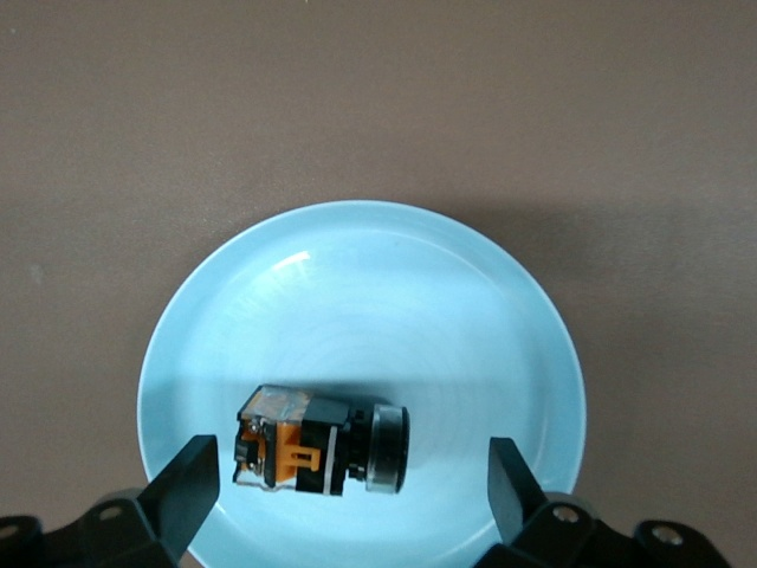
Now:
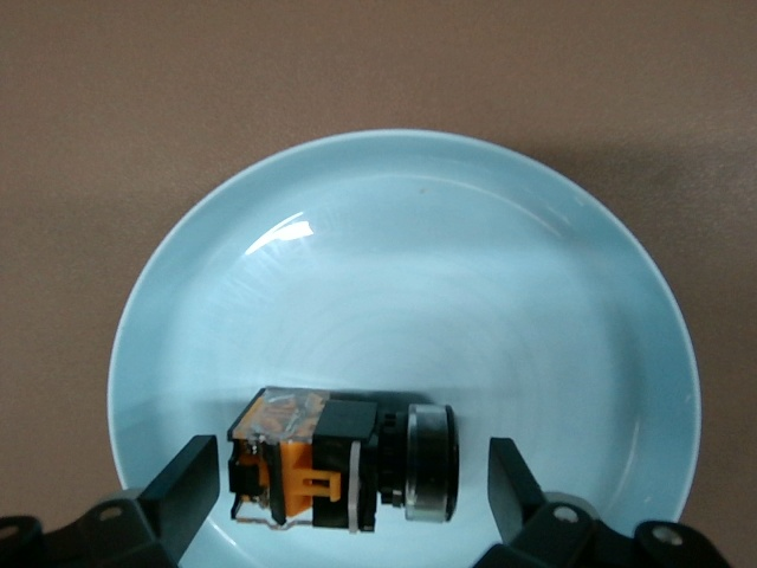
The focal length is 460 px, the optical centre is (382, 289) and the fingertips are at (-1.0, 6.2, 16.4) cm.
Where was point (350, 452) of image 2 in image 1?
[329, 434]
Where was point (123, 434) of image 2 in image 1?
[147, 414]
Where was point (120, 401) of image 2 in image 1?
[147, 389]
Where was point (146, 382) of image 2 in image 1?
[168, 374]
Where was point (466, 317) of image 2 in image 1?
[421, 339]
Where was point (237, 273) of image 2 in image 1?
[248, 294]
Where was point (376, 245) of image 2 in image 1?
[358, 281]
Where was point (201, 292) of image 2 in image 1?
[219, 307]
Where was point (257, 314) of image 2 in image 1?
[261, 326]
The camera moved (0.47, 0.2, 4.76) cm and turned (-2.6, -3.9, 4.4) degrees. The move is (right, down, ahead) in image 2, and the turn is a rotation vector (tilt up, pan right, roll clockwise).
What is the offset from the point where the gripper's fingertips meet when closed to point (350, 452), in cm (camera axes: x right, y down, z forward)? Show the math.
Same point in image 1: (329, 434)
Lens distortion: small
With the camera's turn undone = (329, 434) rotated by (2.6, 3.9, -4.4) degrees = (371, 413)
Disparity in y = 413 - 452 = -39 px
Pixels from centre = 413 - 289 = 124 px
Depth = (focal length * move down - pixels from centre * move ahead) / disparity = (460 * 0.2 - 124 * 4.76) / (-39) = (92 - 590.24) / (-39) = -498.24 / (-39) = 12.8 cm
Right of the camera = (x - centre x) * depth / focal length = (350 - 382) * 12.8 / 460 = -0.9 cm
Down from the camera = (y - centre y) * depth / focal length = (452 - 289) * 12.8 / 460 = 4.5 cm
Offset = (right, down, depth) - fingertips = (-0.9, 4.5, 12.8) - (-1.0, 6.2, 16.4) = (0.1, -1.7, -3.6) cm
Between the fingers? no
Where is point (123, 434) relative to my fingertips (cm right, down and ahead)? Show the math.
Same point in image 1: (147, 414)
Lens distortion: small
With the camera's turn undone = (147, 414) rotated by (2.6, 3.9, -4.4) degrees = (197, 404)
Disparity in x = 197 - 123 = 74 px
Pixels from centre = 197 - 382 = -185 px
Depth = (focal length * move right - pixels from centre * move ahead) / disparity = (460 * 0.47 - (-185) * 4.76) / 74 = (216.2 - (-880.6)) / 74 = 1096.8 / 74 = 14.8 cm
Right of the camera: about -8.4 cm
Down from the camera: about 4.8 cm
Offset = (right, down, depth) - fingertips = (-8.4, 4.8, 14.8) - (-1.0, 6.2, 16.4) = (-7.4, -1.4, -1.6) cm
Between the fingers? no
